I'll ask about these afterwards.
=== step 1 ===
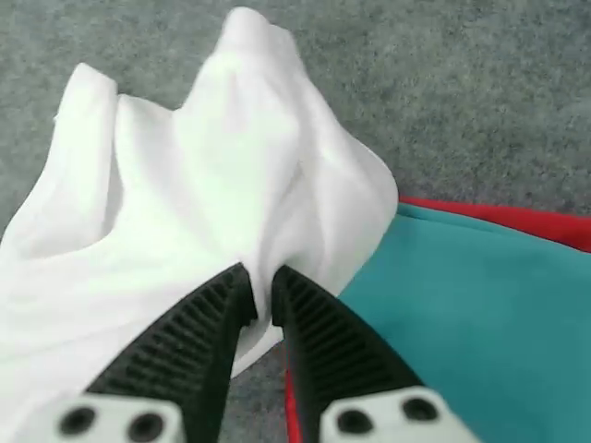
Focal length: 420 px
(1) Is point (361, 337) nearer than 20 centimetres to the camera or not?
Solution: Yes.
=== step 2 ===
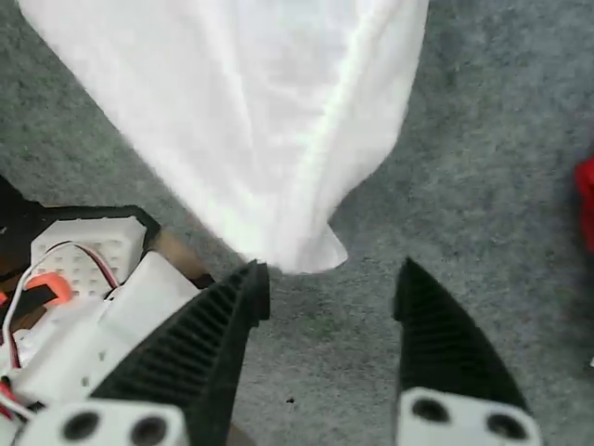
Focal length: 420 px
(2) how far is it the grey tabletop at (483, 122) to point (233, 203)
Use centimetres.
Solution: ~10.3 centimetres.
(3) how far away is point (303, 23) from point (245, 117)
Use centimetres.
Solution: ~4.3 centimetres.
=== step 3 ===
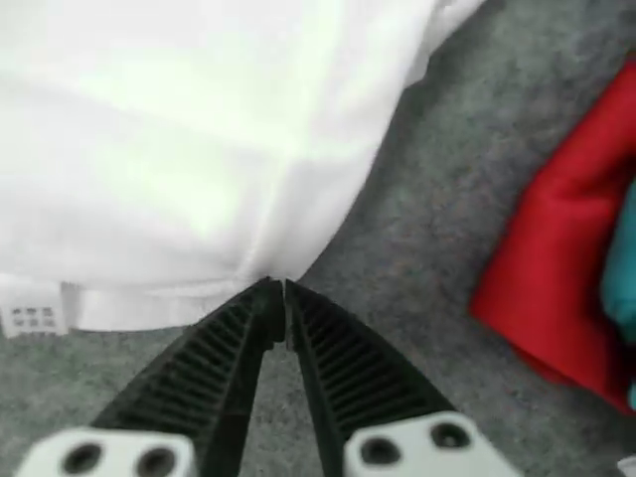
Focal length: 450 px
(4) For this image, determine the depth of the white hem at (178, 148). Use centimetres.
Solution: ~11.4 centimetres.
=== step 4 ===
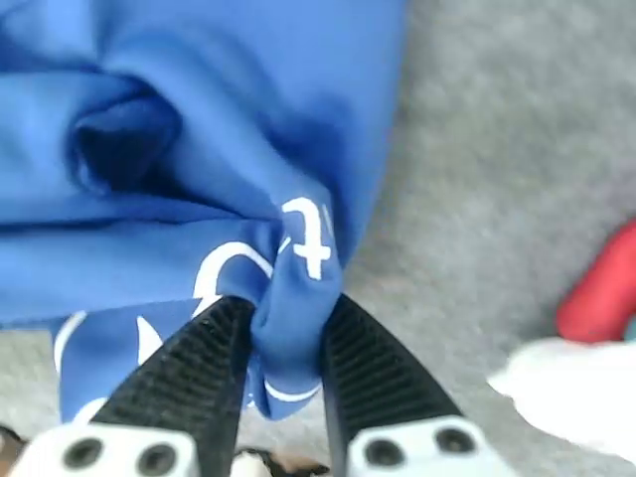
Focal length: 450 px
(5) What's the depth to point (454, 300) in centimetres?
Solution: ~17.6 centimetres.
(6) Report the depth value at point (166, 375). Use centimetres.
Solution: ~9.3 centimetres.
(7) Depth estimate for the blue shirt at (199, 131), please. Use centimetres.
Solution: ~12.1 centimetres.
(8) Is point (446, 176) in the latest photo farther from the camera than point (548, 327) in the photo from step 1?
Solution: No.
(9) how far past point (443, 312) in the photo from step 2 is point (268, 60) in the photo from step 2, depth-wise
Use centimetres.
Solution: ~5.0 centimetres.
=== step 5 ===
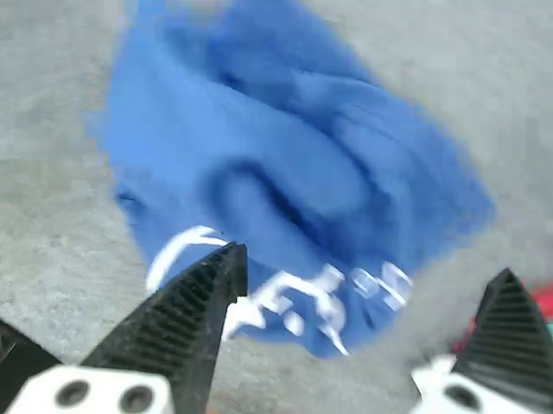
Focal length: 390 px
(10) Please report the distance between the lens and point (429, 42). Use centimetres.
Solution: ~18.1 centimetres.
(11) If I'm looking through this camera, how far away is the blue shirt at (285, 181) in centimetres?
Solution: ~20.8 centimetres.
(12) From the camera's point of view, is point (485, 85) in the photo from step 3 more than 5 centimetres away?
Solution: Yes.
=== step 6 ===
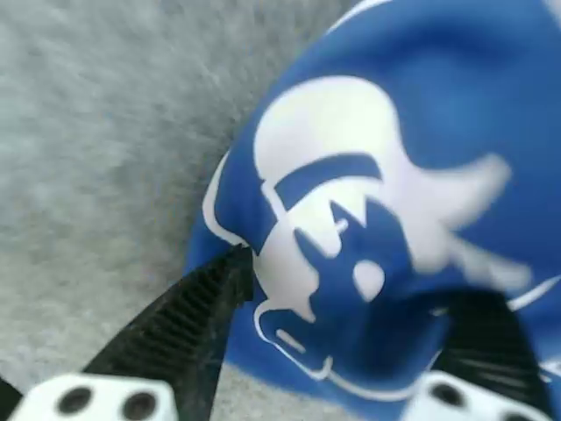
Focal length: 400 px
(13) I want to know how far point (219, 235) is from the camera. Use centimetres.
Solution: ~12.6 centimetres.
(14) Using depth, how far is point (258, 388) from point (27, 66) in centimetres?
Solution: ~15.6 centimetres.
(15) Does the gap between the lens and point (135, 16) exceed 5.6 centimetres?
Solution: Yes.
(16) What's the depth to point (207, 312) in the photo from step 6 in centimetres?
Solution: ~10.0 centimetres.
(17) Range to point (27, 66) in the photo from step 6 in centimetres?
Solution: ~10.5 centimetres.
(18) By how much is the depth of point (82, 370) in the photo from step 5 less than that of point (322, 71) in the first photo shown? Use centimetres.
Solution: 14.9 centimetres.
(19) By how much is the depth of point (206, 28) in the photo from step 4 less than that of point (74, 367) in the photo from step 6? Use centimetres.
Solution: 7.5 centimetres.
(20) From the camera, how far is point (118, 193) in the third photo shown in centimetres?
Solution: ~11.5 centimetres.
